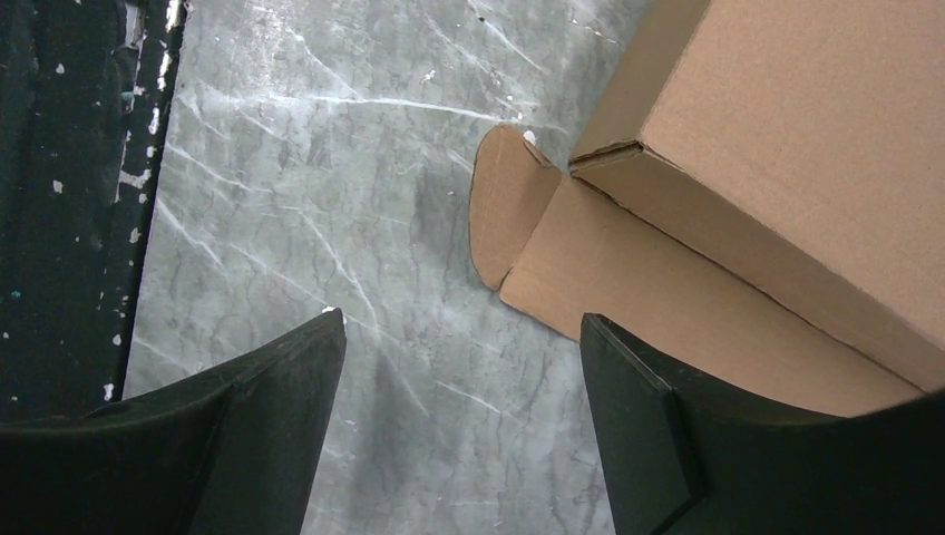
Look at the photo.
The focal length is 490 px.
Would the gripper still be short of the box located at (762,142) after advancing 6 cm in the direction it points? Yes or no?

No.

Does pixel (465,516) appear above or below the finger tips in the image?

Below.

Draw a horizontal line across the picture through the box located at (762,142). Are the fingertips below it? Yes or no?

Yes.

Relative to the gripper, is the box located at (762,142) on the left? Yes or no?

No.

